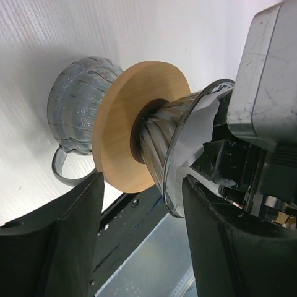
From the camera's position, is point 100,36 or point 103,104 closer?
point 103,104

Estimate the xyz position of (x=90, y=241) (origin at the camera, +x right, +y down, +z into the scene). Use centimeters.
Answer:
(-2.6, 4.3, 10.9)

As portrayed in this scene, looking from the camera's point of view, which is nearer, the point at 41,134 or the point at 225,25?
the point at 41,134

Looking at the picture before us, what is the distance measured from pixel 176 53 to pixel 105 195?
0.795 ft

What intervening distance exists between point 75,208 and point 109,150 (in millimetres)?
98

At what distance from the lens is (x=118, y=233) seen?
0.411 metres

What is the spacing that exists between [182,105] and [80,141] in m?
0.110

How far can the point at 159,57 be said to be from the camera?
0.348 meters

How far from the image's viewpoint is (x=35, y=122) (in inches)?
9.47

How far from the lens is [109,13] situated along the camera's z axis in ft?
0.867

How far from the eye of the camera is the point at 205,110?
5.73 inches

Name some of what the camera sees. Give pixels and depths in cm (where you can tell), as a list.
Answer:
- glass mug [75,102]
- round wooden collar [140,123]: 19.9 cm

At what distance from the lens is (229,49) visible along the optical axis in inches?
19.60

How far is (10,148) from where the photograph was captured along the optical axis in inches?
9.07

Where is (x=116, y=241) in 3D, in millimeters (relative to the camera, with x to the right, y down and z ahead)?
(-55, 159, 413)

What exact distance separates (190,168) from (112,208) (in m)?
0.265

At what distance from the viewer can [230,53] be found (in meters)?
0.508

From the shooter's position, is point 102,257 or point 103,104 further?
point 102,257
